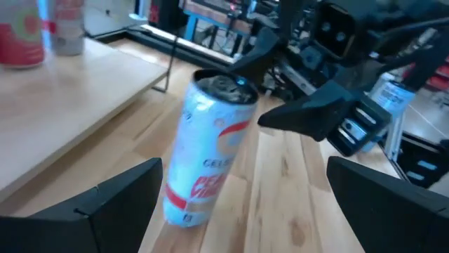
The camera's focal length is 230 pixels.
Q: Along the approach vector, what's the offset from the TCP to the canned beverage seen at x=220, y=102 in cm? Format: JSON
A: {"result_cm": 5.6}
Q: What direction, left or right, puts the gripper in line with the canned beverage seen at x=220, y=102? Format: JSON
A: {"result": "left"}
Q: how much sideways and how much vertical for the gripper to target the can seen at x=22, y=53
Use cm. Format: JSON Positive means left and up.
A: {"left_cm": 26.2, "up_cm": 4.7}
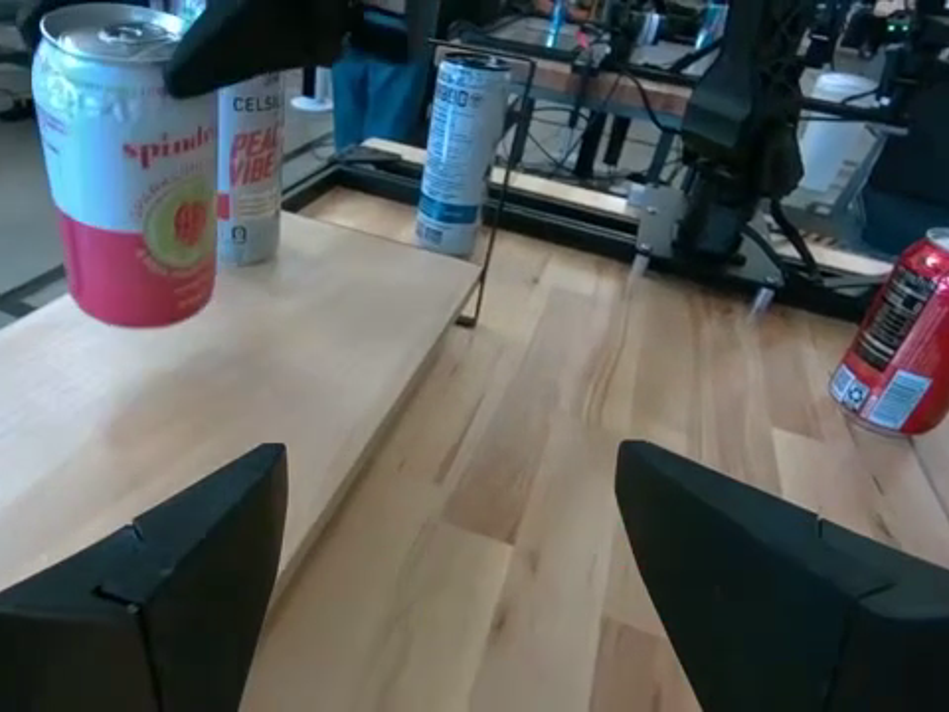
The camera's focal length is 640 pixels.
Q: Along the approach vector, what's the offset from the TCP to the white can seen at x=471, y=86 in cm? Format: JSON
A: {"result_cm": 42.8}
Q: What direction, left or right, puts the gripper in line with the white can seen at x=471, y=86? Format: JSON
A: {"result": "right"}
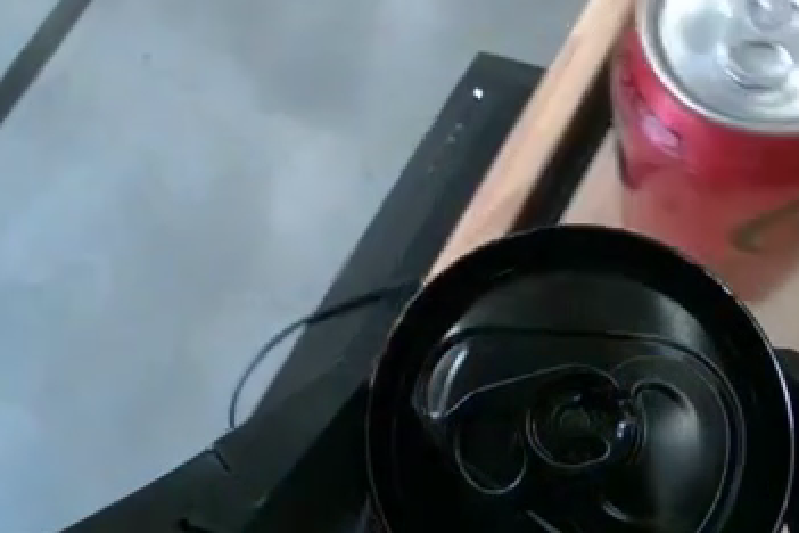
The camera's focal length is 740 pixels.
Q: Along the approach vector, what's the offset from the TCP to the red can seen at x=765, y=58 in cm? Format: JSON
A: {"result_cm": 5.4}
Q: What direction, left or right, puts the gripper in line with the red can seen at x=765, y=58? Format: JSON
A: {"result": "right"}
